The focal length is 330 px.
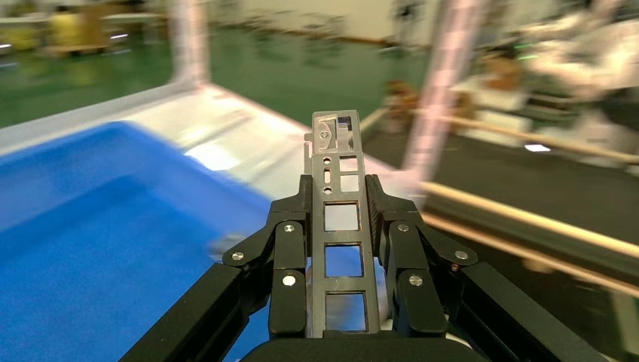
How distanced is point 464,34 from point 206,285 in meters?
0.433

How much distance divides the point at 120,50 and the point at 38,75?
1241mm

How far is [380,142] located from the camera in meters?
1.398

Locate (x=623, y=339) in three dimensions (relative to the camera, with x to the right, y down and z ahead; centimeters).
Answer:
(98.0, 50.0, 105.5)

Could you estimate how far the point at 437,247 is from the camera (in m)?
0.112

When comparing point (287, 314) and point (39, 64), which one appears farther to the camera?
point (39, 64)

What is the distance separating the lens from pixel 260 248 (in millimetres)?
113

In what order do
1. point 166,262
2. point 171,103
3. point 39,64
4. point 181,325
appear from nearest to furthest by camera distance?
point 181,325, point 166,262, point 171,103, point 39,64

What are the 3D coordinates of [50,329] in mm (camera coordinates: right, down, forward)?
(-214, 114, 258)

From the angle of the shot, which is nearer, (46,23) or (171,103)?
(171,103)

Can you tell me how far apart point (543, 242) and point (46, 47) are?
5.114 m

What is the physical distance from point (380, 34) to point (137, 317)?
6194 millimetres

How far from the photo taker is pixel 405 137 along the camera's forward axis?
1.501 metres

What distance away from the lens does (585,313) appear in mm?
1157

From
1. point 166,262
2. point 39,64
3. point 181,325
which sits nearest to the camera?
point 181,325

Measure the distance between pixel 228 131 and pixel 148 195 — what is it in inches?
8.06

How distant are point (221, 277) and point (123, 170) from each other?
380 millimetres

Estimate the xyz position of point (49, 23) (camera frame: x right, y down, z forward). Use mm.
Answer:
(-3083, -1844, 3702)

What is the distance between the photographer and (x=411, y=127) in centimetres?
161.3

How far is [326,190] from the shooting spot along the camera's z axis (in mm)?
167

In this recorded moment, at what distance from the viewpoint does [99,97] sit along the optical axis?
10.942 ft

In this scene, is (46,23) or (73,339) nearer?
(73,339)

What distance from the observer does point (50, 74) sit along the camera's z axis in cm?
349.8
